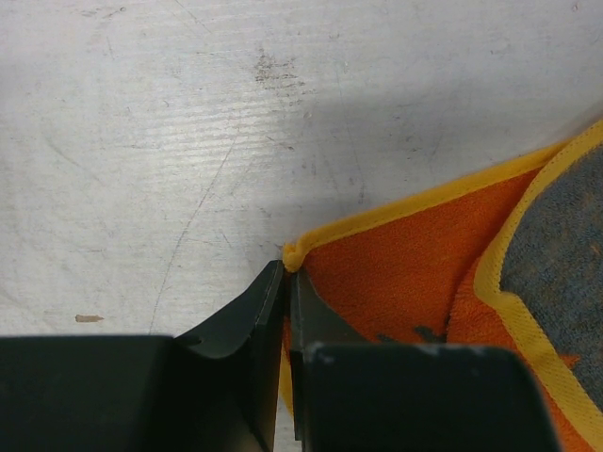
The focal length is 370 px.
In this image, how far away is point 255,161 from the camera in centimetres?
14.3

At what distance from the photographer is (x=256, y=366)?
63mm

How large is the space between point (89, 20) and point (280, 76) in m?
0.073

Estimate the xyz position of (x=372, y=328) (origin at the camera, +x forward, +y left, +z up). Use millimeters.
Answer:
(154, -30, -41)

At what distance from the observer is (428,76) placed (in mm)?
134

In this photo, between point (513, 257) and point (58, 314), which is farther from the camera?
point (58, 314)

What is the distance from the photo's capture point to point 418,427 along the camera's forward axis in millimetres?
29

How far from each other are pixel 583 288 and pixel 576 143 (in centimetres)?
5.5

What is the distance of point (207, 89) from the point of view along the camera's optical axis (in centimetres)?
13.8

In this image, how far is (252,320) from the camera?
0.088 metres

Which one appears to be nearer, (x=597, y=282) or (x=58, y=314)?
(x=597, y=282)

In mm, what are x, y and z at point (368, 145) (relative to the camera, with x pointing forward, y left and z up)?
(141, -26, 32)

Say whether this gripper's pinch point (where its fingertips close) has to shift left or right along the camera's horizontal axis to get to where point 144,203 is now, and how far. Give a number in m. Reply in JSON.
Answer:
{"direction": "left", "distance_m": 0.057}

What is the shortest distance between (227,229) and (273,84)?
59 mm

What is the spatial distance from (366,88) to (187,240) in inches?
3.61

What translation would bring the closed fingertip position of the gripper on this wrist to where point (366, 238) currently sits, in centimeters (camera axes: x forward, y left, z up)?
(-0.4, -3.1, 1.4)

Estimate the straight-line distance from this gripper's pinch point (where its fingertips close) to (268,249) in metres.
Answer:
0.012

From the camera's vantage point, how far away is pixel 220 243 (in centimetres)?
15.1

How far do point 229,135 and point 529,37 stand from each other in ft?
0.373

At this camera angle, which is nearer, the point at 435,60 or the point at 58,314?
the point at 435,60

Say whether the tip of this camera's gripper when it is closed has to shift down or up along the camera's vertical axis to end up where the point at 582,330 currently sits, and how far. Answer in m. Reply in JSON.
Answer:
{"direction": "down", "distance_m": 0.022}

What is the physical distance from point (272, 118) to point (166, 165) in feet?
0.150

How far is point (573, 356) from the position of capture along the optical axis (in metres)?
0.145

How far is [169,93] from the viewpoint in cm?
13.9

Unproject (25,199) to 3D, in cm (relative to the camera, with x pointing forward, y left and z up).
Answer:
(15.0, 11.2, 1.3)
